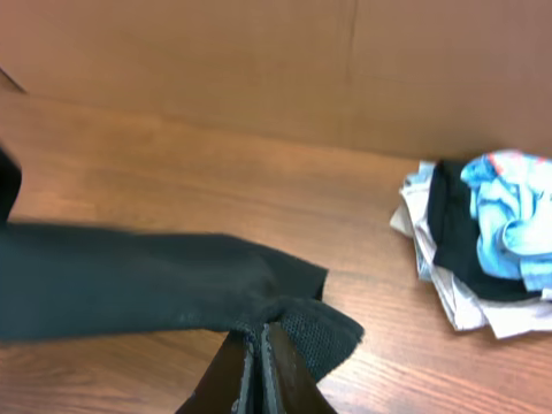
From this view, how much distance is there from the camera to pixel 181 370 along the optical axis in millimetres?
560

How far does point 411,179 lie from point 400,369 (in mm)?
309

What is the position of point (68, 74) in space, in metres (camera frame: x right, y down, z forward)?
(-0.462, -0.296, 0.800)

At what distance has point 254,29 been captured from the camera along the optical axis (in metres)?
0.565

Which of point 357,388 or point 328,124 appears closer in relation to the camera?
point 357,388

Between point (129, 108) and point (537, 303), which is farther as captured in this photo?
point (129, 108)

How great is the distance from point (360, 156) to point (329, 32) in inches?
10.69

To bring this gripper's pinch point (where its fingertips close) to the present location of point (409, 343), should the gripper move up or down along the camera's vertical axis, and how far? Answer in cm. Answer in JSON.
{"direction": "down", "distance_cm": 16.6}

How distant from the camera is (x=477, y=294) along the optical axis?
0.499 meters

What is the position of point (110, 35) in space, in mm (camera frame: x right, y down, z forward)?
(-299, -312, 656)

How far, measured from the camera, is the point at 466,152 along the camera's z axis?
0.681 metres

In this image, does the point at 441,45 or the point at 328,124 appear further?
the point at 328,124

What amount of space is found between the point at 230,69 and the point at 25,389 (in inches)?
24.48

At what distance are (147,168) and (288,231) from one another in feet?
1.100

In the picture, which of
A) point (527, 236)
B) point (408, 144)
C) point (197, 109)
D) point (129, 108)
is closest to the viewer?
point (527, 236)

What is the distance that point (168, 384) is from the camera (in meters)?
0.551

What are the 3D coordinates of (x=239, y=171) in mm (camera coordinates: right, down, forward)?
(-74, -71, 751)

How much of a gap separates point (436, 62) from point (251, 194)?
37.6cm

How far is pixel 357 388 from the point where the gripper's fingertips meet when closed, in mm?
504

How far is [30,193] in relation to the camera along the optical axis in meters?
0.767

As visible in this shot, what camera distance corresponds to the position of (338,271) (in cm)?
62.4

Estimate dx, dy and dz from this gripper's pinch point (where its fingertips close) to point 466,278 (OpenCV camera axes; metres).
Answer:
(0.254, 0.060, 0.405)

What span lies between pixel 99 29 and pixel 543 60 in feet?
2.281

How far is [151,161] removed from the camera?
2.574ft

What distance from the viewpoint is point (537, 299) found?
504 mm

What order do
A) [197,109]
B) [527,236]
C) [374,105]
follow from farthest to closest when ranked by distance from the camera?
[197,109] → [374,105] → [527,236]

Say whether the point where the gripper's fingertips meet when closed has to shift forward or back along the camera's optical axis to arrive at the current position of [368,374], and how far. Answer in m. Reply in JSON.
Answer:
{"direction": "forward", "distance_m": 0.445}
